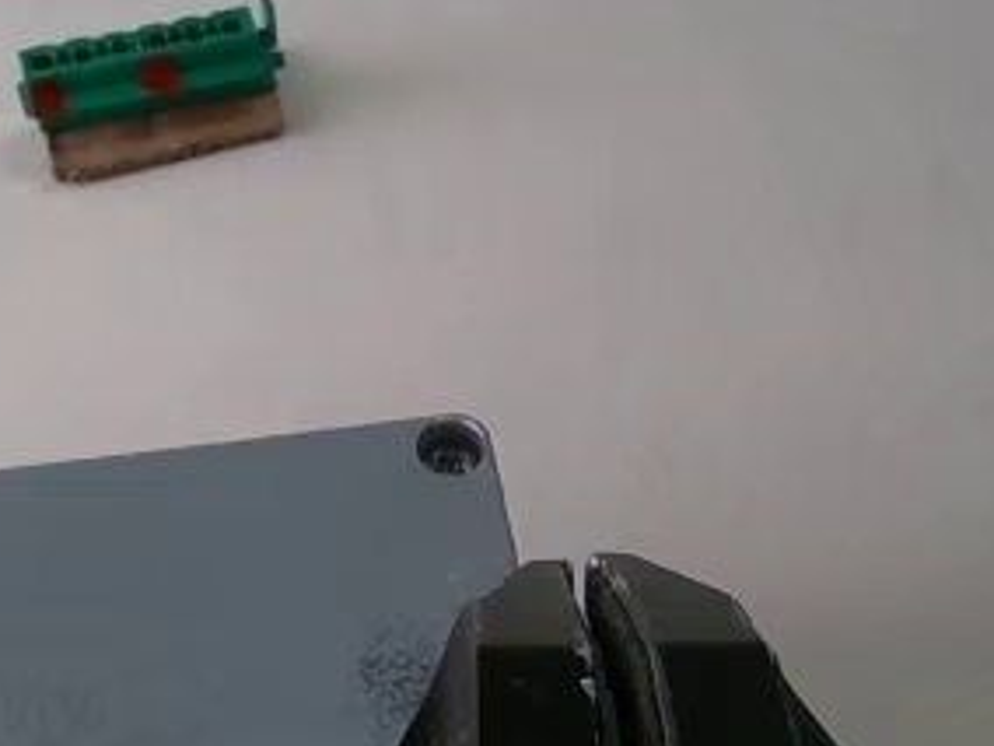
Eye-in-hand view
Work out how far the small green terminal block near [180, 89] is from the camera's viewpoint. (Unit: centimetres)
25.5 cm

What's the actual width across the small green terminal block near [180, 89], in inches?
1.0 in

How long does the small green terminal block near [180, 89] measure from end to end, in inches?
1.8 in

